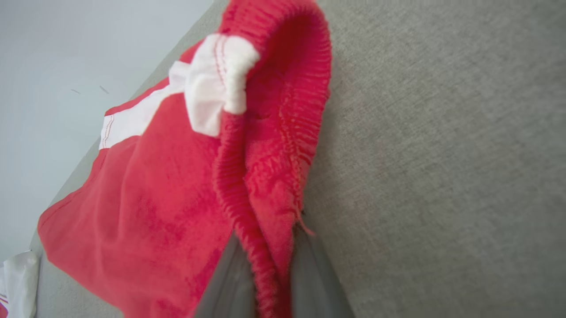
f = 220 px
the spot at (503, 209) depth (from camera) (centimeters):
6.4
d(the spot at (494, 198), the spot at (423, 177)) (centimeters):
2.1
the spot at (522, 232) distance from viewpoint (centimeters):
6.1
